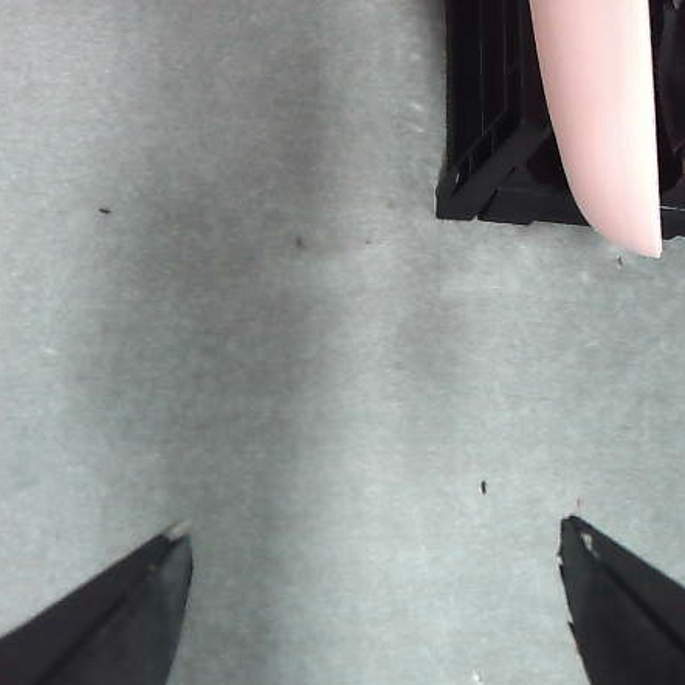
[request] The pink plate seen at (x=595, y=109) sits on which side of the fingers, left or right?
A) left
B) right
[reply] B)
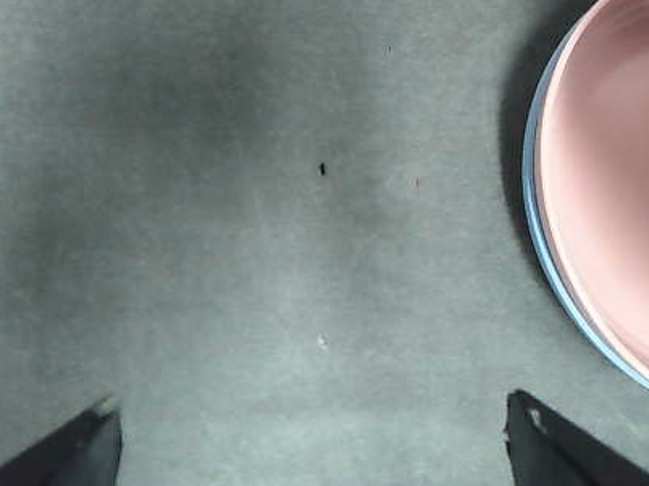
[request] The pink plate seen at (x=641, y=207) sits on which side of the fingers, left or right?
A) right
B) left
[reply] A)
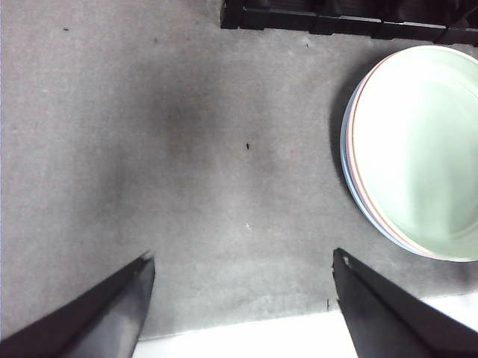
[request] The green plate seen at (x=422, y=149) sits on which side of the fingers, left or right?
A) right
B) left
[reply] A)
